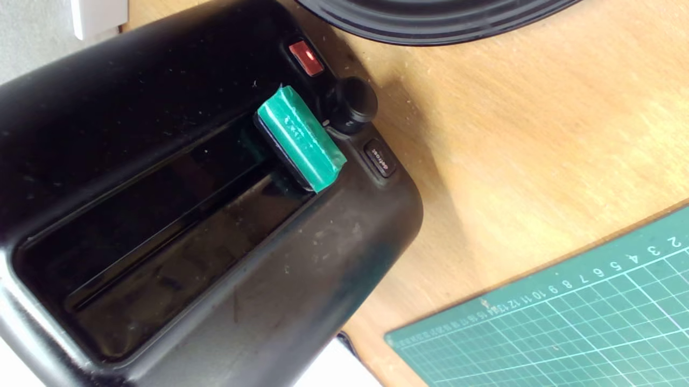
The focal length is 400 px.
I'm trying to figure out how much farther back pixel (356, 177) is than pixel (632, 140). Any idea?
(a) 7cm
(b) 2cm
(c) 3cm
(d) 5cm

d

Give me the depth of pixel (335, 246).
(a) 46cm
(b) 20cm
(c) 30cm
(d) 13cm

b

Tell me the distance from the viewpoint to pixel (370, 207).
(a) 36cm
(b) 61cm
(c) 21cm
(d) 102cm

c

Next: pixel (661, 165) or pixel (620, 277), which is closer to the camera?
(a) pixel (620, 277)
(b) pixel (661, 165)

b

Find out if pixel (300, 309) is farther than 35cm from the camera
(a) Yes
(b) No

b

